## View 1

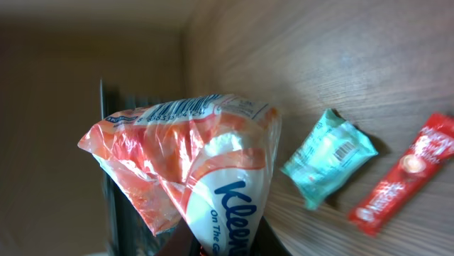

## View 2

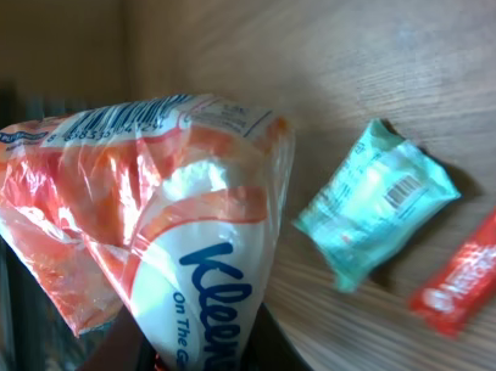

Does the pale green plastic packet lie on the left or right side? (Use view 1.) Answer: right
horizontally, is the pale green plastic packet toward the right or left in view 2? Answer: right
